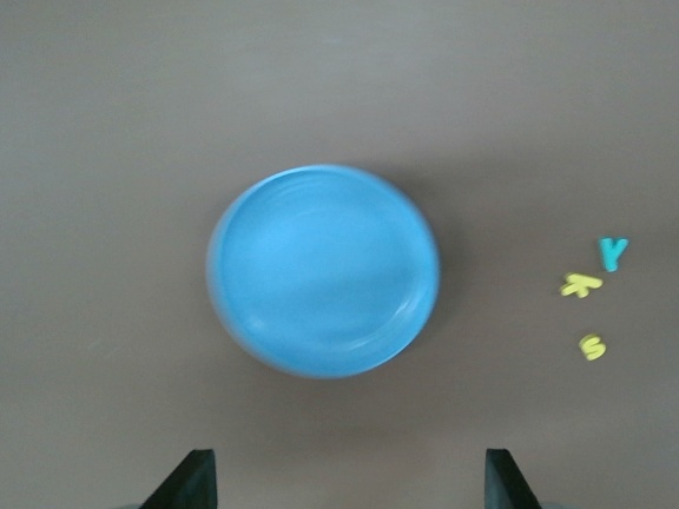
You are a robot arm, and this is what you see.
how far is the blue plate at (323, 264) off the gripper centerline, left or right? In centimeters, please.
Left by 4.3 cm.
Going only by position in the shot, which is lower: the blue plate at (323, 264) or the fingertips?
The fingertips.
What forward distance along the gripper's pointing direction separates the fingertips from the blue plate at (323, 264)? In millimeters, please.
262 mm.
